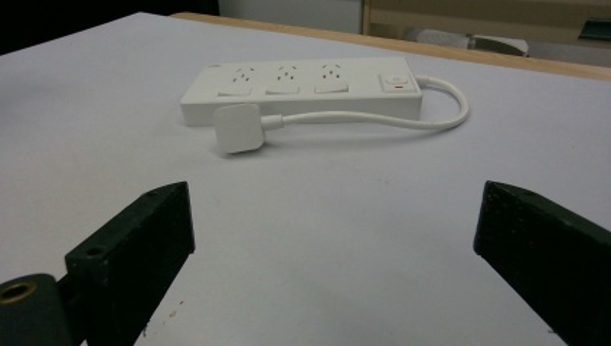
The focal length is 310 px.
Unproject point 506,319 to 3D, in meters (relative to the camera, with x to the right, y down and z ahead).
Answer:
(0.094, 0.069, 0.145)

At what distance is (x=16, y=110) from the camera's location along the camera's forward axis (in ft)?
1.127

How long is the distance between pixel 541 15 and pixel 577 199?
129.3 centimetres

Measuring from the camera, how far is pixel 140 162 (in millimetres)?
256

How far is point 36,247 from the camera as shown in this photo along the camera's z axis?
19.6 centimetres

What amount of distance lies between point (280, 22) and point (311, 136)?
157.3 cm

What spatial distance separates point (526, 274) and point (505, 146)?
0.197m

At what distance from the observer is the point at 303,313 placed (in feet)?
0.504

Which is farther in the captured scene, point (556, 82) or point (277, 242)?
point (556, 82)

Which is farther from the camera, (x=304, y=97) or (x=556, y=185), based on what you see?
(x=304, y=97)

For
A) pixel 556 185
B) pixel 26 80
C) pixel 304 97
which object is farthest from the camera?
pixel 26 80

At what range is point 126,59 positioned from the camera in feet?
1.444

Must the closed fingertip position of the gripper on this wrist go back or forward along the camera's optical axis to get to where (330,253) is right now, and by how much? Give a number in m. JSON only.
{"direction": "forward", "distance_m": 0.067}

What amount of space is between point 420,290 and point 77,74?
48.0 cm

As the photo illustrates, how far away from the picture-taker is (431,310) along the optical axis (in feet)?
0.494

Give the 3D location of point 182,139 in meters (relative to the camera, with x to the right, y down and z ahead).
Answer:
(-0.109, -0.030, 0.278)

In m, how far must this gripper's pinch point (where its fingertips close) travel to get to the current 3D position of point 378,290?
0.078

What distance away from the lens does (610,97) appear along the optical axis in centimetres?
28.5

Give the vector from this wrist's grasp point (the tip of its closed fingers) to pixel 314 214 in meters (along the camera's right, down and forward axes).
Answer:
(-0.002, 0.020, 0.090)

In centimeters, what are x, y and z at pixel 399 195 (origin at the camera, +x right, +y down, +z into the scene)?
(6.4, 1.5, 21.0)

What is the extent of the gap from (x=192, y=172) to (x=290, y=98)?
10.2cm

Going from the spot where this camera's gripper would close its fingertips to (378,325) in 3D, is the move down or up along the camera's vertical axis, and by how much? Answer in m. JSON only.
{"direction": "down", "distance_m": 0.065}

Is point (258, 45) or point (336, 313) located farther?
point (258, 45)

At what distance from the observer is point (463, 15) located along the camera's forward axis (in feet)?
4.118

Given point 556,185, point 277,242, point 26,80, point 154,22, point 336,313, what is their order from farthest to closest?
point 154,22 → point 26,80 → point 556,185 → point 277,242 → point 336,313

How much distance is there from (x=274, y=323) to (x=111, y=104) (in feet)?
1.012

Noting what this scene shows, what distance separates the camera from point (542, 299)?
74 mm
